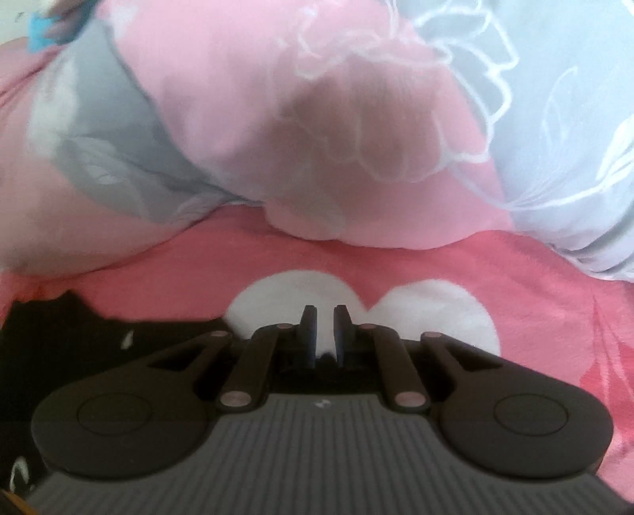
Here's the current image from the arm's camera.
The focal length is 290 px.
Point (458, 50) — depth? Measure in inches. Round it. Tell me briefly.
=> I'd estimate 4 inches.
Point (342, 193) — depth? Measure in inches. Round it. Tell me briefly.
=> I'd estimate 7 inches.
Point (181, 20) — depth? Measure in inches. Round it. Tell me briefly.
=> I'd estimate 5 inches.
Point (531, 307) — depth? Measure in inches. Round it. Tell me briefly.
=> I'd estimate 7 inches.
